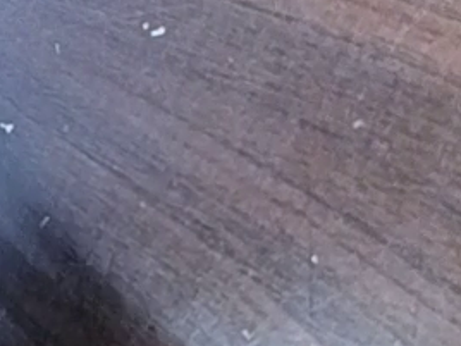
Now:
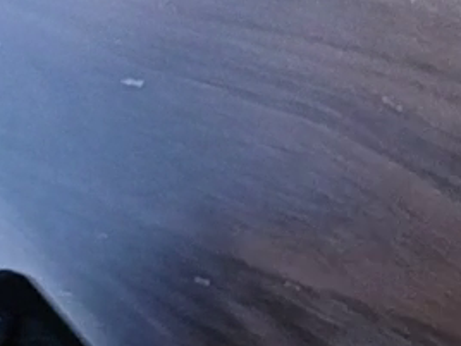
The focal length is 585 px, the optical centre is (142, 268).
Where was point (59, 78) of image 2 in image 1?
out of view
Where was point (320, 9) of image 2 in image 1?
[237, 104]
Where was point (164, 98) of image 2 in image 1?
[34, 156]
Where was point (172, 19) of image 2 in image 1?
[55, 61]
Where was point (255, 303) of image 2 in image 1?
out of view
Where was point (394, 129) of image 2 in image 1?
[304, 286]
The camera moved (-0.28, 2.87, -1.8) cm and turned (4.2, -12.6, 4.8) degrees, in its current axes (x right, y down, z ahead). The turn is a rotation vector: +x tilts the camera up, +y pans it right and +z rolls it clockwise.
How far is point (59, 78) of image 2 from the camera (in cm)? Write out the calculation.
In image 1: out of view, so can't triangulate
Depth by eye ≈ 19.2 cm
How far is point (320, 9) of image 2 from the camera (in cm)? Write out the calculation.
In image 1: (237, 104)
Lens distortion: too large to triangulate
Depth by eye ≈ 10.1 cm
